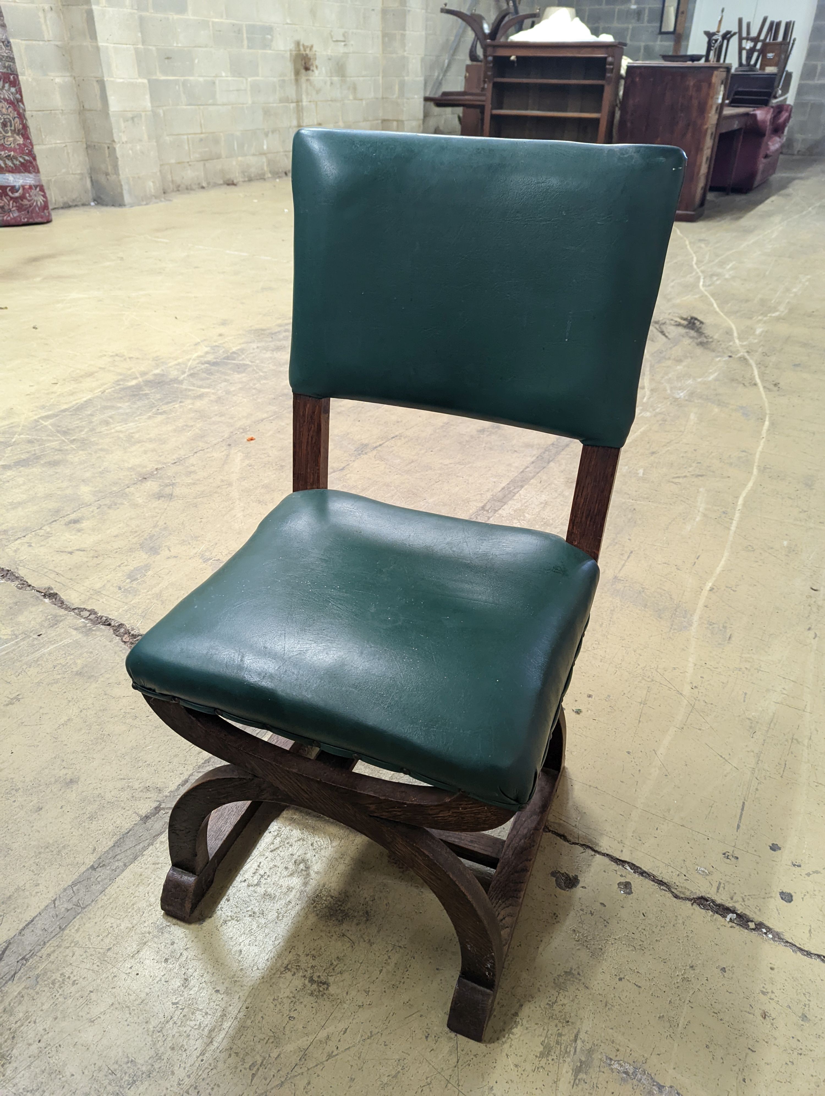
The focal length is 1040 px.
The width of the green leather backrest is 16.4 in.
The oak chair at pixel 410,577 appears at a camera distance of 45.3 in.
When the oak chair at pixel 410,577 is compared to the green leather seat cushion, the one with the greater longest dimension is the oak chair.
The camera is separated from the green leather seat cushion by 41.3 in.
